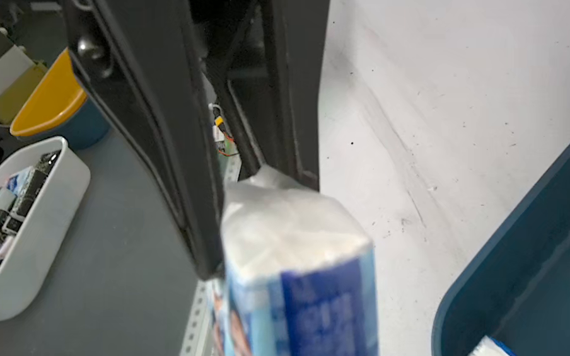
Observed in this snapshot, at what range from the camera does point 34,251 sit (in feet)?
1.885

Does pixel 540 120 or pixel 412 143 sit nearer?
pixel 540 120

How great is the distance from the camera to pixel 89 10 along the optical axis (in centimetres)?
10.7

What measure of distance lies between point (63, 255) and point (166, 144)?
1.916 ft

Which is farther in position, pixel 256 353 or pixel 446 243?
pixel 446 243

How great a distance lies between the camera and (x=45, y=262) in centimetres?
58.7

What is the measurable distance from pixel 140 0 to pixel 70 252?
0.582 meters

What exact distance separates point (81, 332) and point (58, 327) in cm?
4.3

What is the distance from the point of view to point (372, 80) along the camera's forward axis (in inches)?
19.45

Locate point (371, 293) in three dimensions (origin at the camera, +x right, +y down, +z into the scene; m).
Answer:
(0.015, 0.019, 0.075)

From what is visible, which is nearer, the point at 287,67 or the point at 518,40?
the point at 287,67

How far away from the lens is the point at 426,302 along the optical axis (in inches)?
12.93

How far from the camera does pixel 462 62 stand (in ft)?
1.452

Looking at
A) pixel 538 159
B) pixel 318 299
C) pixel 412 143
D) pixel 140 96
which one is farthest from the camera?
pixel 412 143

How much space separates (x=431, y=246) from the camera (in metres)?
0.350

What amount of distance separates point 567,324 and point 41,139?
2.420 feet

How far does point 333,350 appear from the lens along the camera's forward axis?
0.073 metres

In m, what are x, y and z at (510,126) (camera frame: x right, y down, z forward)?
(0.206, -0.044, 0.372)

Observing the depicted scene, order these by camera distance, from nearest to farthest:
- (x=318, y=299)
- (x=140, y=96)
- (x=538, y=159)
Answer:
(x=318, y=299), (x=140, y=96), (x=538, y=159)

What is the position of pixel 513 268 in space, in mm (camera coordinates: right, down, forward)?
(152, 55, 277)

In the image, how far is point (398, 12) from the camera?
543 millimetres

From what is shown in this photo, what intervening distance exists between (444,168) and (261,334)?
349 mm

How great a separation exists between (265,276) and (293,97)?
1.80 inches
